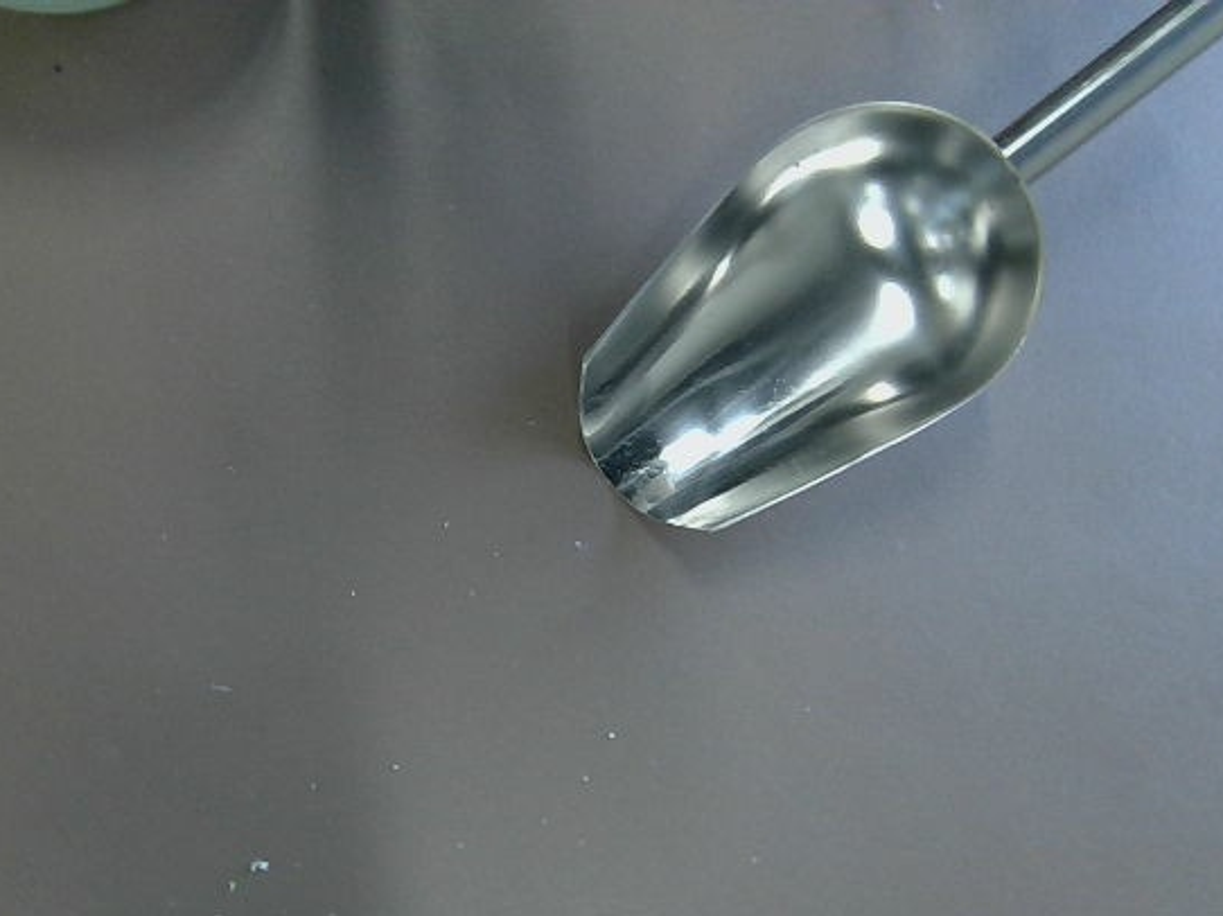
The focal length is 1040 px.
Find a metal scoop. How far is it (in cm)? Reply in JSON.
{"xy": [860, 287], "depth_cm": 32.1}
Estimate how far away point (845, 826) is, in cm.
33.7
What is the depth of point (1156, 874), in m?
0.340
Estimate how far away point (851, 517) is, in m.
0.343
